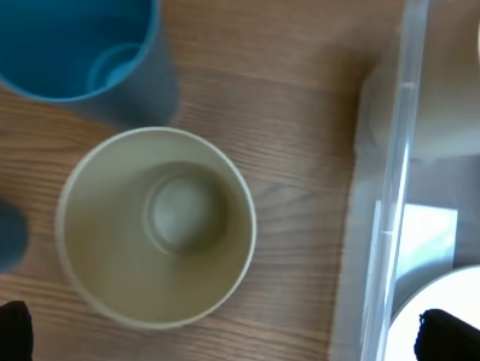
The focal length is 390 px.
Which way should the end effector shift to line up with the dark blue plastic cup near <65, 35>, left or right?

left

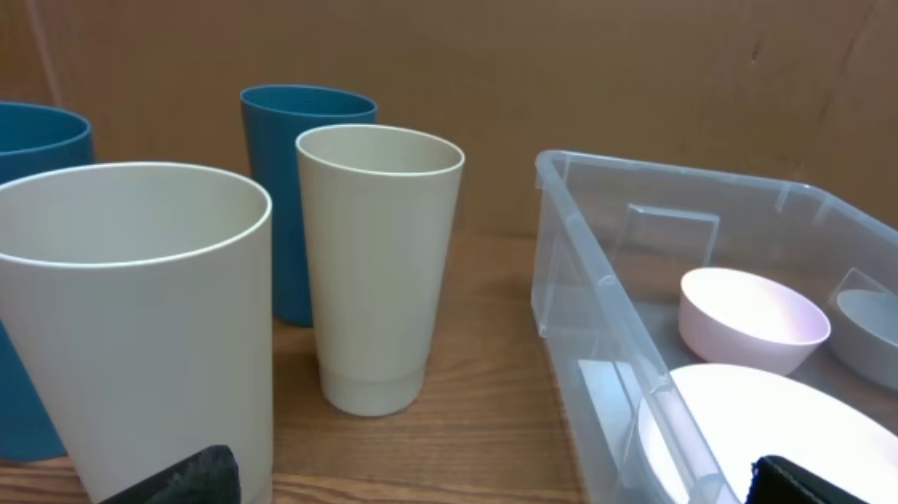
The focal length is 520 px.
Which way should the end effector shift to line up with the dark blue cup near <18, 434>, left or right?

left

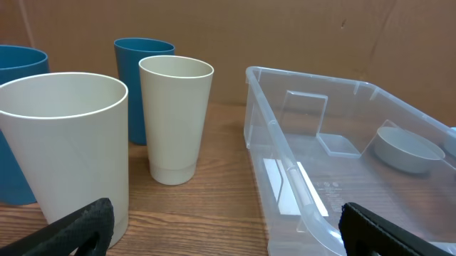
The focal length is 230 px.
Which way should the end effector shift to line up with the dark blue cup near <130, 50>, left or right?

left

